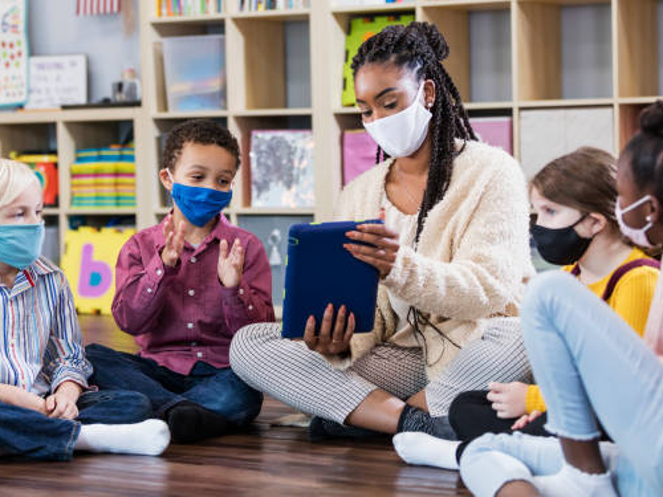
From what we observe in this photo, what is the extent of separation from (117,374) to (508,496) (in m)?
1.03

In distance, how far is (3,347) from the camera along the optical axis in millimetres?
2069

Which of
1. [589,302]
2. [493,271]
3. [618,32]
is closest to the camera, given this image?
[589,302]

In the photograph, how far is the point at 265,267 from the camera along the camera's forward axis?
235 centimetres

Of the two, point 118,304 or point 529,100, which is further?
point 529,100

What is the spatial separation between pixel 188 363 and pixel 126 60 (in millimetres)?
2663

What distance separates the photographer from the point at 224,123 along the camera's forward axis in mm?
4279

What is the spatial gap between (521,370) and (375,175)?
0.55 meters

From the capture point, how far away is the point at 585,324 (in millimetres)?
1344

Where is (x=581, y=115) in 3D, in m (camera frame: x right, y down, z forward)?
(0.87, -0.46, 3.60)

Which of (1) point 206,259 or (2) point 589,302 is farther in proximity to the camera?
(1) point 206,259

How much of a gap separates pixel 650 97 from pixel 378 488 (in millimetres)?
2420

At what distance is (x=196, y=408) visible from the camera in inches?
83.1

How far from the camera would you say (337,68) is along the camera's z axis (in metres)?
3.91

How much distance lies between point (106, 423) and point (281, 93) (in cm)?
253

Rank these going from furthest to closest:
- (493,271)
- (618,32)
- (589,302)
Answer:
(618,32), (493,271), (589,302)

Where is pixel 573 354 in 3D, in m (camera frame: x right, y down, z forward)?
(0.32, 0.14, 1.37)

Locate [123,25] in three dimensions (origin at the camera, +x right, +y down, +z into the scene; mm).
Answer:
(-930, -998, 4625)

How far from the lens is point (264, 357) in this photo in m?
2.11

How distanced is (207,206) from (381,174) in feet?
1.28

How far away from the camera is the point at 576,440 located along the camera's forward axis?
55.9 inches

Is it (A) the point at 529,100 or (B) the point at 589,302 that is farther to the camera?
(A) the point at 529,100

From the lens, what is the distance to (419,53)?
213 centimetres
